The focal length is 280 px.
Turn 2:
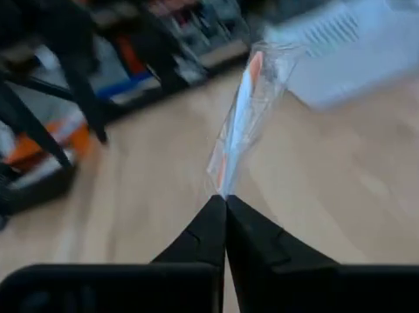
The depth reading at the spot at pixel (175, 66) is 62.6 cm.
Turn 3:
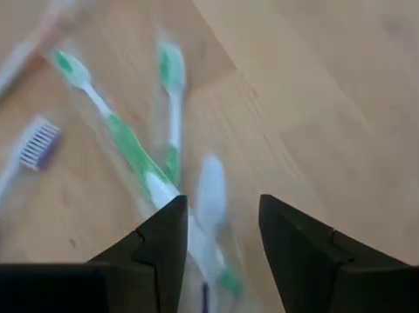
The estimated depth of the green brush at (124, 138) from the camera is 16.9 cm.
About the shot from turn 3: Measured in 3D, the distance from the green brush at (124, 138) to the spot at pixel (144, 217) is 5.0 cm.
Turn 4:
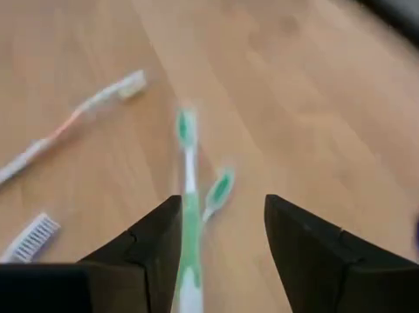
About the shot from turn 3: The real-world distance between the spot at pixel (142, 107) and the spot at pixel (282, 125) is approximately 8.6 cm.
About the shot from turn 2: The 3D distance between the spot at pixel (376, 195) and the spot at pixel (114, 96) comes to 62.3 cm.
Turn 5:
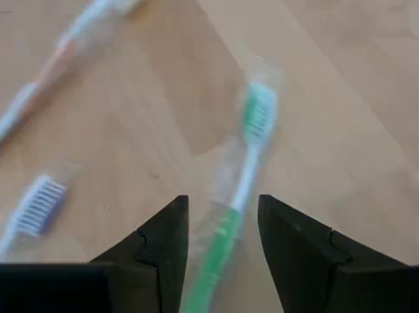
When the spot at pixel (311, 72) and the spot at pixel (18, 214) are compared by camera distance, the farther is the spot at pixel (311, 72).
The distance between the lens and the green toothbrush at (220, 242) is 13.3 cm.
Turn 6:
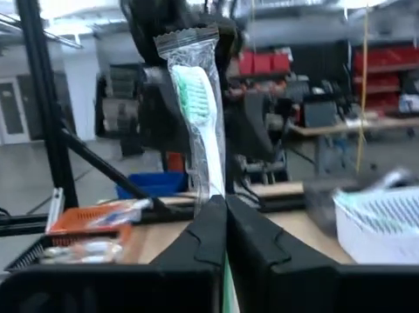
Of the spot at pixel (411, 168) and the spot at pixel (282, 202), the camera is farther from the spot at pixel (411, 168).
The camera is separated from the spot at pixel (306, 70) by 461.6 cm.
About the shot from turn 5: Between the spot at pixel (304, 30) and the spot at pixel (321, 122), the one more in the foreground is the spot at pixel (321, 122).
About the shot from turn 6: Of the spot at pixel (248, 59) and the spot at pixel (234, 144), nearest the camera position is the spot at pixel (234, 144).
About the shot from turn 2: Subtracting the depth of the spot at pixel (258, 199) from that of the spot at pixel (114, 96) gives 39.3 cm.
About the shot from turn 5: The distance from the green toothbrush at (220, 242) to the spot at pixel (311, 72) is 10.6 cm.
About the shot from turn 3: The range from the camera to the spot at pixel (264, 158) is 15.7 cm.
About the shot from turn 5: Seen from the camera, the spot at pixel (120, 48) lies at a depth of 18.5 cm.
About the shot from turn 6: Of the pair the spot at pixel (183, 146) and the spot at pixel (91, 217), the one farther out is the spot at pixel (91, 217).
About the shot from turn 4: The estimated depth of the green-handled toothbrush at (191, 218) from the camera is 20.1 cm.
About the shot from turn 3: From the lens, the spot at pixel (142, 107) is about 17.6 cm away.
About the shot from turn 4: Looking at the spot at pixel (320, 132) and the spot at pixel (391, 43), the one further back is the spot at pixel (391, 43).
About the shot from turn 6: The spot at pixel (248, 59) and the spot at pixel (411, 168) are 250.3 cm apart.
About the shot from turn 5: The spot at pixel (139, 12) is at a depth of 19.5 cm.
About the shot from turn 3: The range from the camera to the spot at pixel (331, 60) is 17.6 cm.
